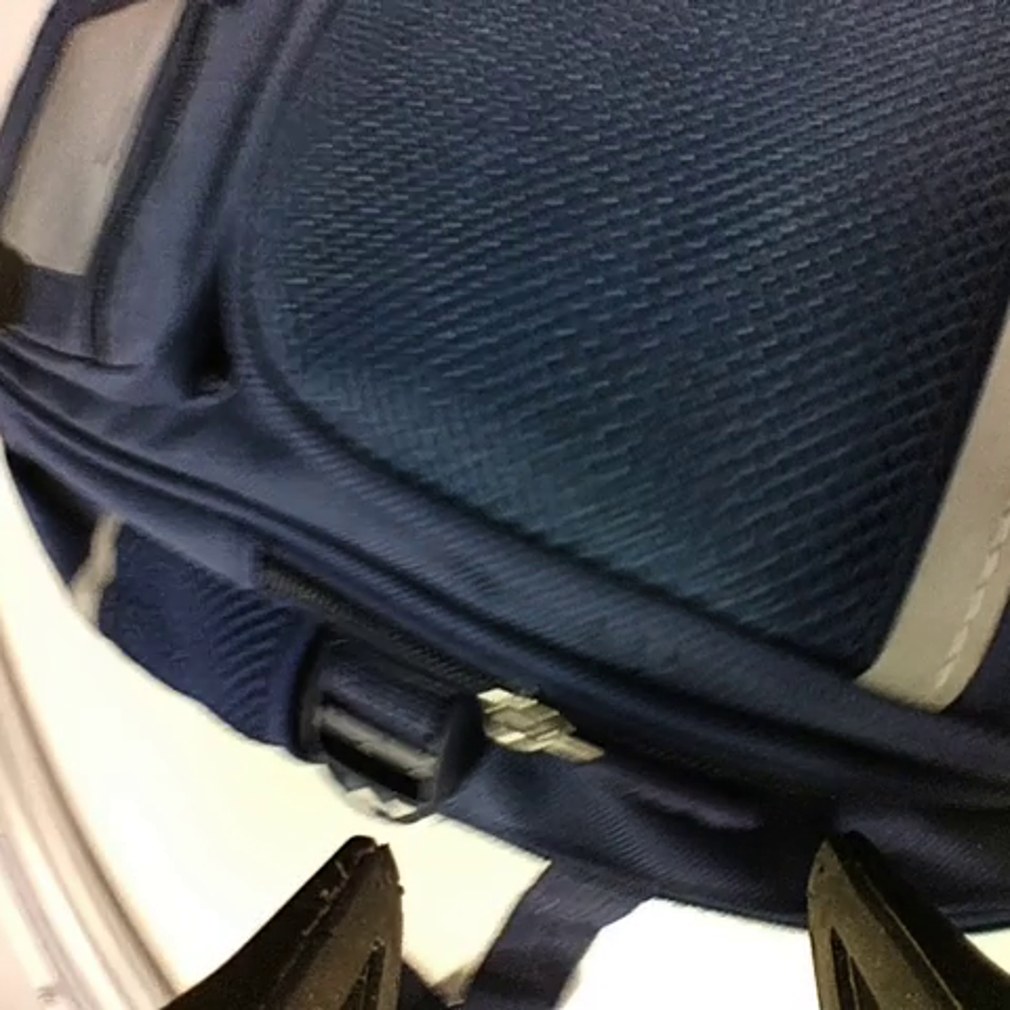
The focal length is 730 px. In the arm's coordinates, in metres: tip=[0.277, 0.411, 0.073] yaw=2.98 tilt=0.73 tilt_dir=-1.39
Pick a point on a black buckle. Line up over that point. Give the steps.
Black buckle: at (386, 726)
Where the gripper would land: (660, 836)
Error right in the image ≈ -0.050 m
Error up in the image ≈ 0.017 m
Image right, in the arm's axes = (cos(yaw), sin(yaw)) = (cos(2.98), sin(2.98)) = (-0.987, 0.161)
Image up, in the arm's axes = (-sin(yaw), cos(yaw)) = (-0.161, -0.987)
Move = error right * image right + error up * image up = -0.050 * (-0.987, 0.161) + 0.017 * (-0.161, -0.987) = (0.047, -0.025) m
Goal = tip + move = (0.277, 0.411) + (0.047, -0.025) = (0.324, 0.386) m
Distance to move = sqrt(0.047^2 + (-0.025)^2) = 0.053 m
Lined up already (within 0.02 m)? 0.053 >= 0.02, so no
